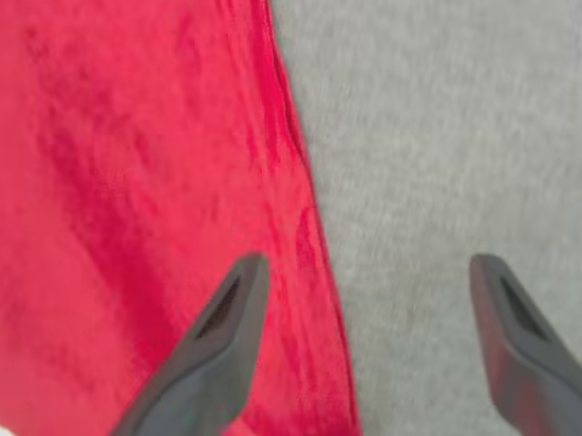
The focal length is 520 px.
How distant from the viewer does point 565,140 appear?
185mm

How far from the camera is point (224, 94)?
193 millimetres

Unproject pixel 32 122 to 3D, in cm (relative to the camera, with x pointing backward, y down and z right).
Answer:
(-19.6, -3.4, -9.1)

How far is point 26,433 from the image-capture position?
200 mm

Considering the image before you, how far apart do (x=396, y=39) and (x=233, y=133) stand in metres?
0.069

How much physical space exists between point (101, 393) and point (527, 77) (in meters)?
0.197

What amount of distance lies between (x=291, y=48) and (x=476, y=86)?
70 millimetres

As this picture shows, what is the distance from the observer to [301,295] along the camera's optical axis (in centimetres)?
19.1

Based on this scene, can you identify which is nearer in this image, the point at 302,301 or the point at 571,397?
the point at 571,397

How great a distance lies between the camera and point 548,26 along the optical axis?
0.609 feet

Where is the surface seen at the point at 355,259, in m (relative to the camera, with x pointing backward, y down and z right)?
(-0.195, 0.015, 0.025)

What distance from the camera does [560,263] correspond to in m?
0.186

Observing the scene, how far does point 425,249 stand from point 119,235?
4.41 inches

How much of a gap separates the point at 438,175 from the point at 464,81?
0.119 ft

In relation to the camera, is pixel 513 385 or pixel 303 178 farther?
pixel 303 178

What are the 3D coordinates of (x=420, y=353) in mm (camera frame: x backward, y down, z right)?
(-194, 52, 50)

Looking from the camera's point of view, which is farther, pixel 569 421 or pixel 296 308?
pixel 296 308

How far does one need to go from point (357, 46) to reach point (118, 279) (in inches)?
4.75

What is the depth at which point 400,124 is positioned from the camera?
0.189 m

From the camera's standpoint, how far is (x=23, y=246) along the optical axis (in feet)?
0.649

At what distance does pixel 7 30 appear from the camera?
0.195 meters
